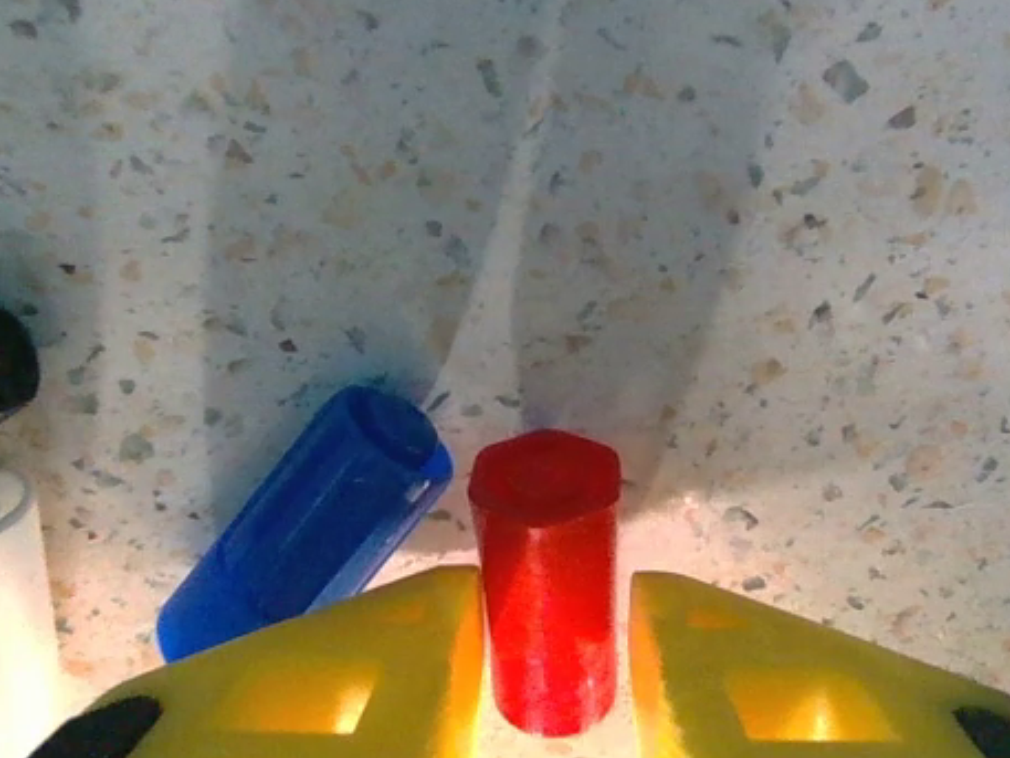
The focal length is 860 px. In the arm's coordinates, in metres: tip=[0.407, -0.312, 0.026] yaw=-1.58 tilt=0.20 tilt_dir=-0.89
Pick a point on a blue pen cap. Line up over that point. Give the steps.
Blue pen cap: at (363, 471)
Spot straight below the gripper: (555, 615)
Gap right in the image ≈ -0.019 m
Gap up in the image ≈ 0.020 m
Image right, in the arm's axes = (cos(yaw), sin(yaw)) = (cos(-1.58), sin(-1.58)) = (-0.009, -1.000)
Image up, in the arm's axes = (-sin(yaw), cos(yaw)) = (1.000, -0.009)
Move = gap right × image right + gap up × image up = -0.019 × (-0.009, -1.000) + 0.020 × (1.000, -0.009) = (0.020, 0.019) m
New position = tip + move = (0.407, -0.312) + (0.020, 0.019) = (0.427, -0.293) m
Length of the move = √(0.020² + 0.019²) = 0.028 m
Lined up already (within 0.02 m)? 0.028 ≥ 0.02, so no
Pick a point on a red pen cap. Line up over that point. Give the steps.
Red pen cap: at (546, 487)
Spot straight below the gripper: (555, 615)
Gap right in the image ≈ -0.001 m
Gap up in the image ≈ 0.017 m
Image right, in the arm's axes = (cos(yaw), sin(yaw)) = (cos(-1.58), sin(-1.58)) = (-0.009, -1.000)
Image up, in the arm's axes = (-sin(yaw), cos(yaw)) = (1.000, -0.009)
Move = gap right × image right + gap up × image up = -0.001 × (-0.009, -1.000) + 0.017 × (1.000, -0.009) = (0.017, 0.001) m
New position = tip + move = (0.407, -0.312) + (0.017, 0.001) = (0.424, -0.311) m
Length of the move = √(0.017² + 0.001²) = 0.017 m
Lined up already (within 0.02 m)? 0.017 < 0.02, so yes
